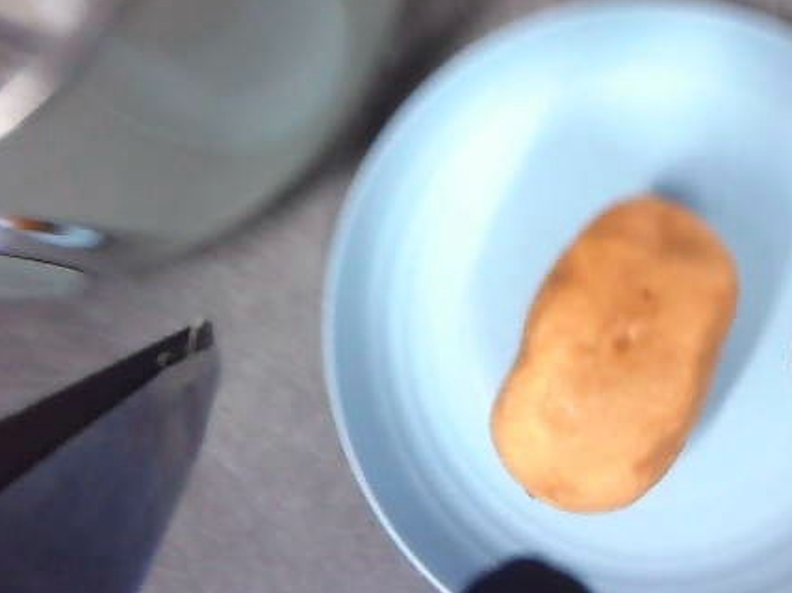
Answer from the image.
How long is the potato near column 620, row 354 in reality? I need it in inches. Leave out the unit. 3.7
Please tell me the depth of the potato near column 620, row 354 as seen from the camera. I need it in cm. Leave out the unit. 22.8
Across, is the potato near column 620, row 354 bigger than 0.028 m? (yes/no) Yes.
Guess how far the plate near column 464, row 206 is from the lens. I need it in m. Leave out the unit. 0.291
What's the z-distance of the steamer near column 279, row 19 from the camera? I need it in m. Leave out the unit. 0.226
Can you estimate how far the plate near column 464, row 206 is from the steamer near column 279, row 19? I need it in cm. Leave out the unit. 9.5
